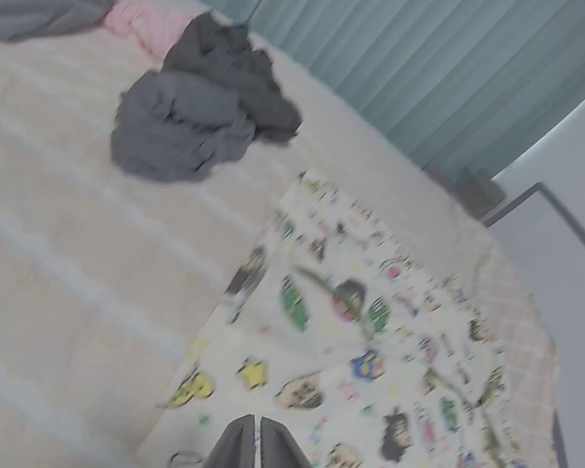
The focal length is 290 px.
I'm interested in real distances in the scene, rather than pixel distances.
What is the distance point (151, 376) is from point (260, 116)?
35.1cm

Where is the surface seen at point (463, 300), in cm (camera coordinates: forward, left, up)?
(54.0, -35.1, -12.7)

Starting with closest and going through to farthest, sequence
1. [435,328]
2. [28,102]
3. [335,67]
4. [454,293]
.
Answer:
[28,102]
[435,328]
[454,293]
[335,67]

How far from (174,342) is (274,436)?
0.403 feet

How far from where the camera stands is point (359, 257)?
0.399 meters

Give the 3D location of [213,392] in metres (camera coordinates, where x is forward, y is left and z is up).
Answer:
(0.167, 0.051, -0.104)

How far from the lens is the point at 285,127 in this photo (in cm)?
44.6

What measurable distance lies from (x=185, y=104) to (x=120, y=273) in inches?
6.87

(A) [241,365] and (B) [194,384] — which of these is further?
(A) [241,365]

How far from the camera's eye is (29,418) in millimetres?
92

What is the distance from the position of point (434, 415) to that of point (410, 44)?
5.313 feet

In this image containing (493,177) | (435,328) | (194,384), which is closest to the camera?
(194,384)

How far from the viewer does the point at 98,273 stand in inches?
6.63

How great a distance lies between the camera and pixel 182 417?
0.146 m

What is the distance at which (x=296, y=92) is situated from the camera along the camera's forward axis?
0.806 m

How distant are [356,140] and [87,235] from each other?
81.4 cm

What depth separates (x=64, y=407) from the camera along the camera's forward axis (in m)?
0.108

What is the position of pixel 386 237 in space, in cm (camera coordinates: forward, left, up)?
(49.7, -16.4, -0.4)

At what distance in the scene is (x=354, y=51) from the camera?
1.370m

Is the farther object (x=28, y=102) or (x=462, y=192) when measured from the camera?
(x=462, y=192)

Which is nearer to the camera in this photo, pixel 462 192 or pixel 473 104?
pixel 473 104

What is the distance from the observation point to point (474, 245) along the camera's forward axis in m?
0.943

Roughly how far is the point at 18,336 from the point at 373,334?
32.3 cm
